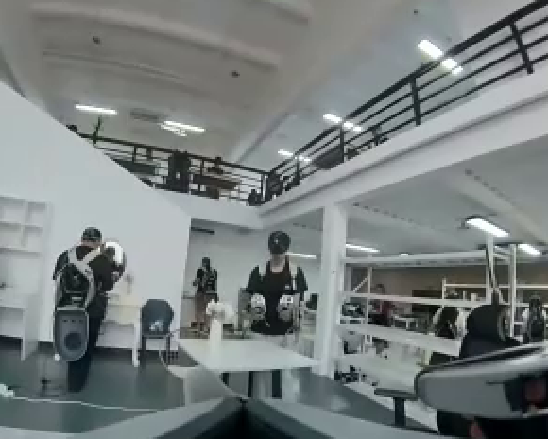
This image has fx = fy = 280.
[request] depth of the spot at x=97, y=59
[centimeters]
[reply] 572.1 centimeters
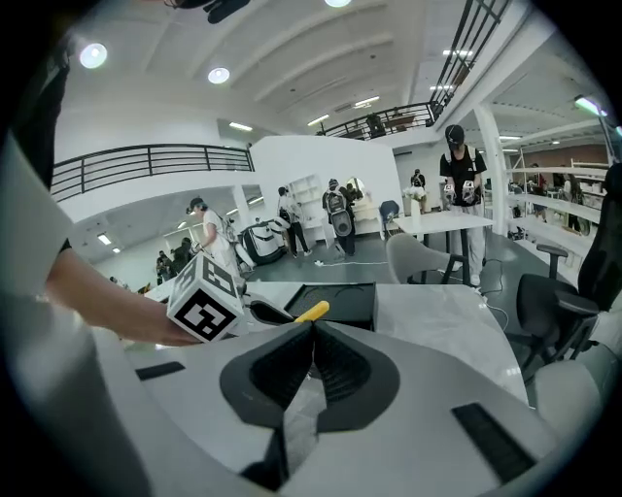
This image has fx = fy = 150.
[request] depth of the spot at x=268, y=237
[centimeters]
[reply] 380.0 centimeters
